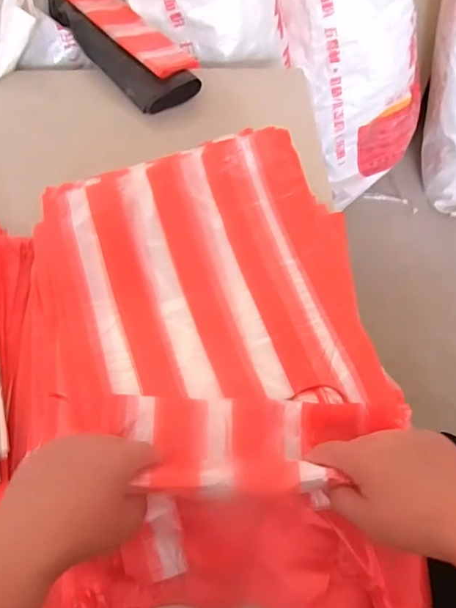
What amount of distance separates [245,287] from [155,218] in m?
0.14

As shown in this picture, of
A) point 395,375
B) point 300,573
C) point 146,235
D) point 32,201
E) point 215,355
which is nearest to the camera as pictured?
point 300,573

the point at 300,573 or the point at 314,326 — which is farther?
the point at 314,326

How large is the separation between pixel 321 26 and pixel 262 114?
0.775 ft

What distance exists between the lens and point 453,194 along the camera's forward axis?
1199mm

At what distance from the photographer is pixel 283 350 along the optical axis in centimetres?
52.3

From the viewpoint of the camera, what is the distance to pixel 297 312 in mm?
545

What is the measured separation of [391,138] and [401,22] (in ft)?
0.76

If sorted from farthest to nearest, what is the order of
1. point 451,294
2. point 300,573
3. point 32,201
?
point 451,294
point 32,201
point 300,573

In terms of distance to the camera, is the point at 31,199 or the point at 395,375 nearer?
the point at 31,199

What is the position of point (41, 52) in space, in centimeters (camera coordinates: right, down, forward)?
(-30.3, -40.3, 80.3)

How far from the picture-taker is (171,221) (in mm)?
581

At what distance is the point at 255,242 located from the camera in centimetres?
58.2

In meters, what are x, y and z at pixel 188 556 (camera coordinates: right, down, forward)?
(-0.038, 0.236, 0.426)

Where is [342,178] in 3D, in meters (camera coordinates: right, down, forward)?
(0.258, -0.279, 1.121)

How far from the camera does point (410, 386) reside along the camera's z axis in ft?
3.14

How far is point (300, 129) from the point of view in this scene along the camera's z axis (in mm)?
855

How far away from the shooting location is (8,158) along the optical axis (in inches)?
27.52

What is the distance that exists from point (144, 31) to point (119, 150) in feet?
0.63

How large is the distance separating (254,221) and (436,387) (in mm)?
602

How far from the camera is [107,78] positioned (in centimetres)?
76.1

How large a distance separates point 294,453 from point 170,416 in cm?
12.6
